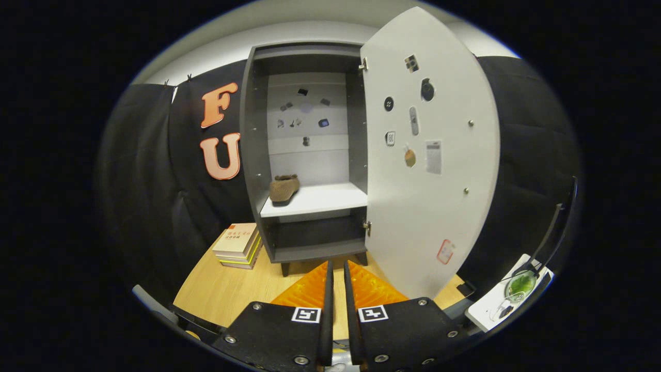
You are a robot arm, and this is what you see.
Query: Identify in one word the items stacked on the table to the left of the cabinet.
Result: Books
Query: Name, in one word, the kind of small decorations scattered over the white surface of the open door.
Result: Stickers
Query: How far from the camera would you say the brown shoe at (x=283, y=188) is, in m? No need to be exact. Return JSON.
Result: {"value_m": 0.49}
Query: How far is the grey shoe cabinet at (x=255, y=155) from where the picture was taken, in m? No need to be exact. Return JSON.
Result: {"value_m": 0.47}
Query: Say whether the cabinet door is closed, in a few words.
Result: No, it's open.
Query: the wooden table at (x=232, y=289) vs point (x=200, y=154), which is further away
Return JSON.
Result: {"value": "point (x=200, y=154)"}
